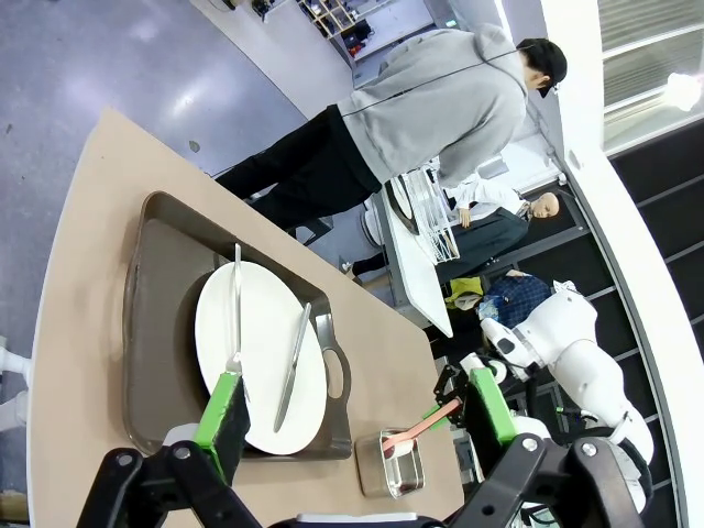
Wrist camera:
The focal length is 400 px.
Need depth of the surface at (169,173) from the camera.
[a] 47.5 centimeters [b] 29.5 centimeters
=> [a] 47.5 centimeters
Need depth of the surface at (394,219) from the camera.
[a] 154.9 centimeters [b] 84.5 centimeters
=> [a] 154.9 centimeters
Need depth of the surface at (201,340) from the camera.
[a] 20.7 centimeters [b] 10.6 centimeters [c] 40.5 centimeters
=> [c] 40.5 centimeters
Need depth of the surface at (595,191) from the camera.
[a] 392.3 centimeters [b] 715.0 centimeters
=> [a] 392.3 centimeters
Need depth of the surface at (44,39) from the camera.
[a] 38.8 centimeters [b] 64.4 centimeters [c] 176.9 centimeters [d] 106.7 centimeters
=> [d] 106.7 centimeters
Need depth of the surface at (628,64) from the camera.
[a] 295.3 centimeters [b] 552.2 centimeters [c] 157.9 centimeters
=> [a] 295.3 centimeters
